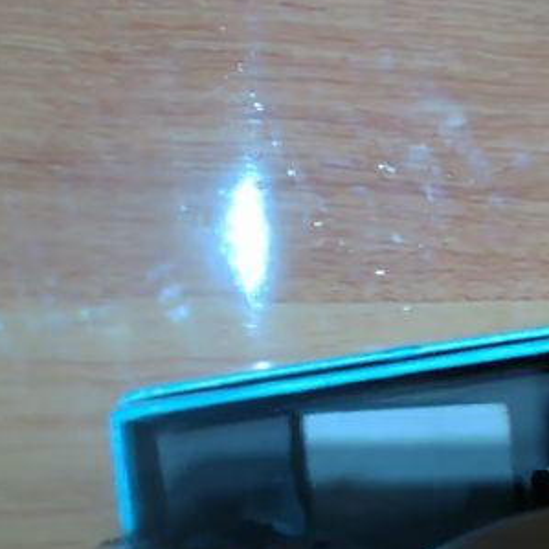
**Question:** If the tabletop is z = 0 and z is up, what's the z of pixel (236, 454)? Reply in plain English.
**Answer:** Its height is 0.8 inches.

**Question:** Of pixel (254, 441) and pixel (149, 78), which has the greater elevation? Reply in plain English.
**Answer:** Pixel (254, 441) is higher.

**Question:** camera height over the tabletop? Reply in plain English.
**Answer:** It's 10.0 inches up.

